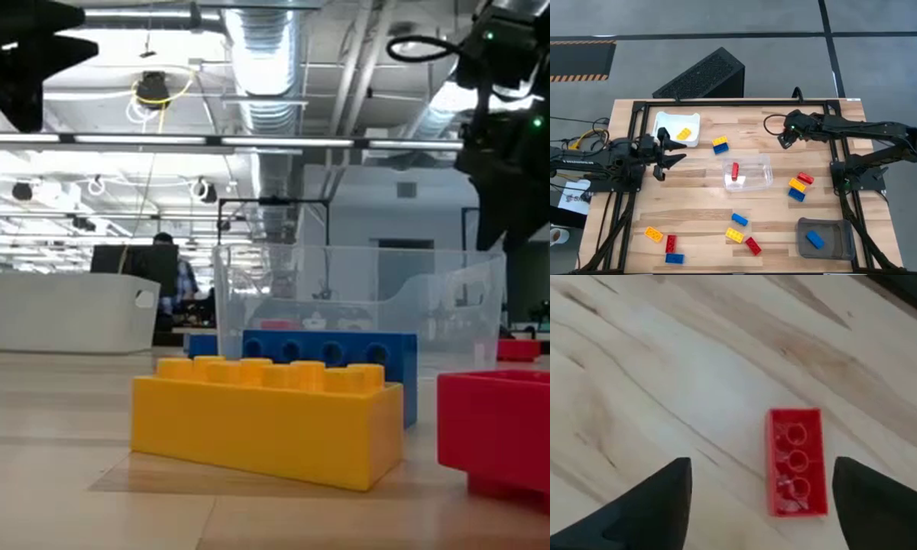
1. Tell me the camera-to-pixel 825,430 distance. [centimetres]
~24.1 cm
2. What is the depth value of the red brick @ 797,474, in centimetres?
~21.1 cm
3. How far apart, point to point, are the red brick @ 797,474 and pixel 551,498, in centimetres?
~15.1 cm
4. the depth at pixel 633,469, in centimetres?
~22.3 cm
